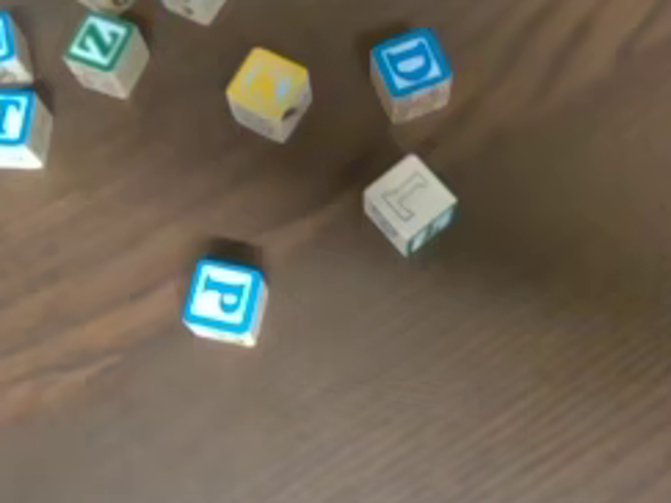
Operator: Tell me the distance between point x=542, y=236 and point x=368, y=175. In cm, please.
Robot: 8.6
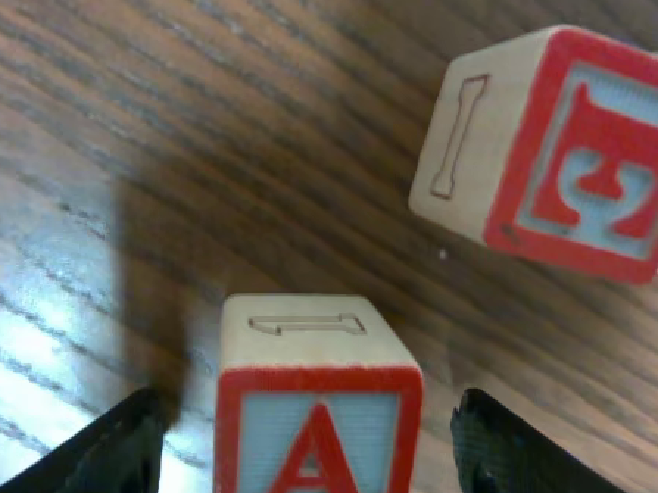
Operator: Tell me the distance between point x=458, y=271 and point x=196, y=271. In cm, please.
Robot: 5.3
